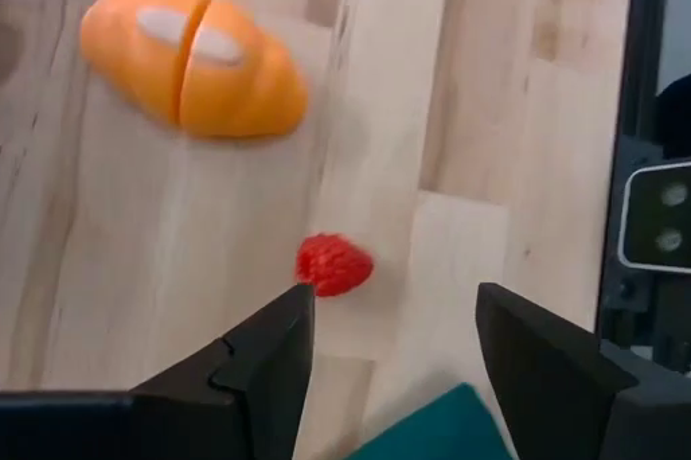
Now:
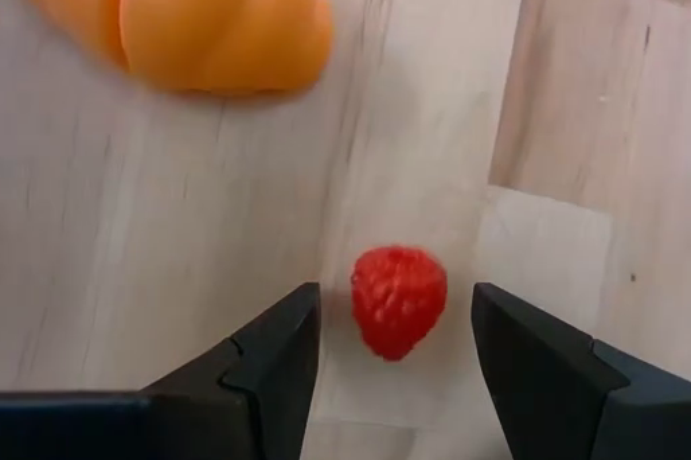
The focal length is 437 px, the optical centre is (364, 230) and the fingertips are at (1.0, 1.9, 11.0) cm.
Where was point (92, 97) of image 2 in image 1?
[153, 144]
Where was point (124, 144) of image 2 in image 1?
[174, 174]
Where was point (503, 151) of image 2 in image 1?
[428, 166]
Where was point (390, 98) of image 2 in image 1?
[348, 135]
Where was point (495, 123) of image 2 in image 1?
[420, 149]
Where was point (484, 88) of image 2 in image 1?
[412, 127]
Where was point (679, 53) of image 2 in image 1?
[551, 94]
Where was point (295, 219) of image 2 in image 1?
[285, 220]
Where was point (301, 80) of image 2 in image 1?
[288, 127]
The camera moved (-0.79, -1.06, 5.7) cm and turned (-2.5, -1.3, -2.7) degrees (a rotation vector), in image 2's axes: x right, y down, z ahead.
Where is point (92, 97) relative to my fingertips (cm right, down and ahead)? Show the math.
Match in image 1: (153, 144)
Lens distortion: small
Without the rotation = (153, 144) rotated by (2.5, 1.3, 2.7) degrees = (168, 115)
Shift in x = 168 - 92 = 76 px
Pixels from centre = 168 - 364 = -196 px
Depth = (focal length * move right - pixels from centre * move ahead) / shift = (437 * (-0.79) - (-196) * 5.7) / 76 = (-345.23 - (-1117.2)) / 76 = 771.97 / 76 = 10.2 cm
Right of the camera = (x - centre x) * depth / focal length = (92 - 364) * 10.2 / 437 = -6.3 cm
Down from the camera = (y - centre y) * depth / focal length = (97 - 230) * 10.2 / 437 = -3.1 cm
From the fingertips = (right, down, depth) - fingertips = (-6.3, -3.1, 10.2) - (1.0, 1.9, 11.0) = (-7.3, -5.0, -0.8) cm
Between the fingers? no
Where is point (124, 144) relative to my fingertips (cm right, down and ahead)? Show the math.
Match in image 1: (174, 174)
Lens distortion: small
Without the rotation = (174, 174) rotated by (2.5, 1.3, 2.7) degrees = (188, 146)
Shift in x = 188 - 124 = 64 px
Pixels from centre = 188 - 364 = -176 px
Depth = (focal length * move right - pixels from centre * move ahead) / shift = (437 * (-0.79) - (-176) * 5.7) / 64 = (-345.23 - (-1003.2)) / 64 = 657.97 / 64 = 10.3 cm
Right of the camera = (x - centre x) * depth / focal length = (124 - 364) * 10.3 / 437 = -5.7 cm
Down from the camera = (y - centre y) * depth / focal length = (144 - 230) * 10.3 / 437 = -2.0 cm
From the fingertips = (right, down, depth) - fingertips = (-5.7, -2.0, 10.3) - (1.0, 1.9, 11.0) = (-6.7, -3.9, -0.7) cm
Between the fingers? no
